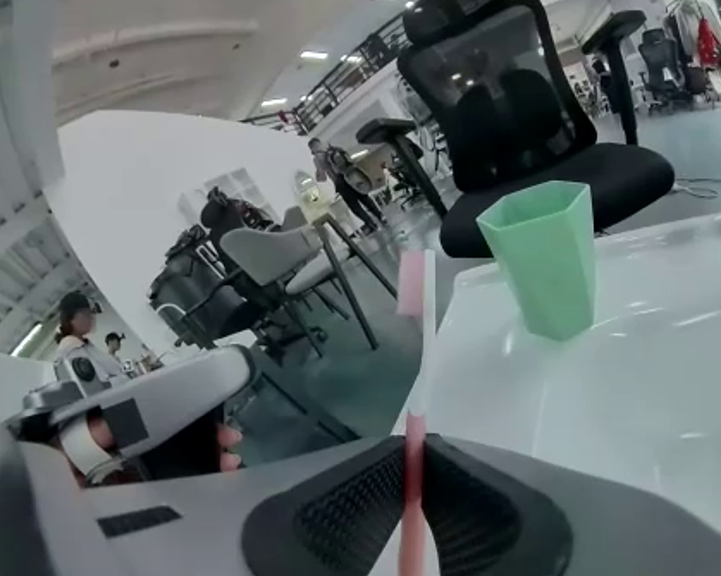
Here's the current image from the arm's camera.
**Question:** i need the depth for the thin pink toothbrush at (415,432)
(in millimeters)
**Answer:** around 94 mm

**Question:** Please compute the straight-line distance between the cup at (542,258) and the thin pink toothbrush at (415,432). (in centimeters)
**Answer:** around 10.8 cm

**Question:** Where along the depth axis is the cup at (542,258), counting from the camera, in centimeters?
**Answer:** around 11.6 cm

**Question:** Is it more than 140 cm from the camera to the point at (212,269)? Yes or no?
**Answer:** yes

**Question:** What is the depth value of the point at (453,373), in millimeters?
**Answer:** around 180 mm

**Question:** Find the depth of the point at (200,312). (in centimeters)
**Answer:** around 172.1 cm

